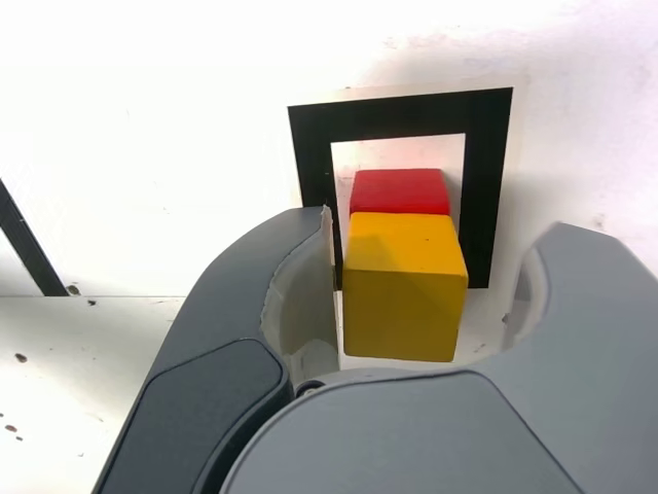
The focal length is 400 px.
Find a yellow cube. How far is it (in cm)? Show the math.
Pixel: (405, 278)
Edge pixels: (344, 283), (466, 289)
Span in pixels = √((466 - 344)² + (289 - 283)²) = 122 px
True span ≈ 3.9 cm
Depth = focal length × true span / span in pixels = 400 × 3.9 / 122 = 12.8 cm
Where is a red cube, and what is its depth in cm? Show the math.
Pixel: (414, 190)
Edge pixels: (353, 191), (446, 191)
Span in pixels = 446 - 353 = 93 px
True span ≈ 4.0 cm
Depth = focal length × true span / span in pixels = 400 × 4.0 / 93 = 17.2 cm
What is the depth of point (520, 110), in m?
0.171
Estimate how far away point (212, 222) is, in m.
0.221
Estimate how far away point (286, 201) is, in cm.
20.9
